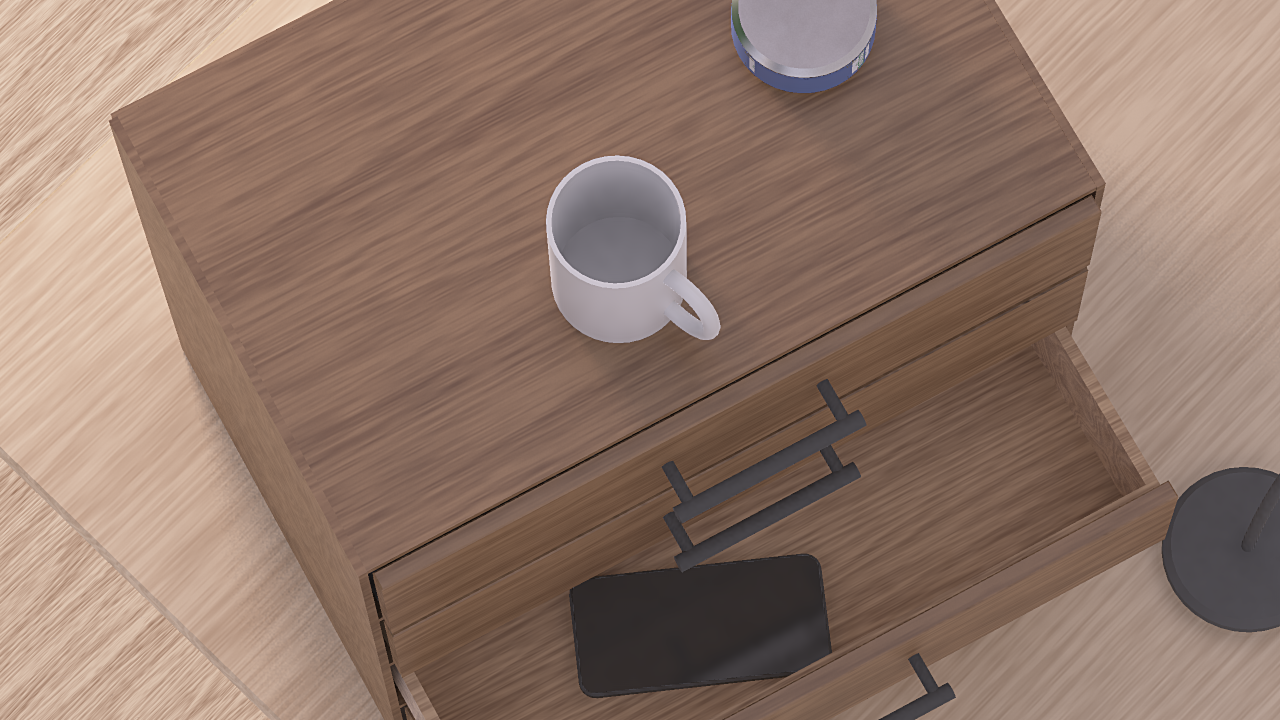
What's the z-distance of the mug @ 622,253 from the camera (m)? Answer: 3.01
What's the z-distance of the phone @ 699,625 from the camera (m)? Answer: 3.28
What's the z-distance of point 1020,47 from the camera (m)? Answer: 3.05
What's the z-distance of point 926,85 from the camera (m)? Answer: 3.05
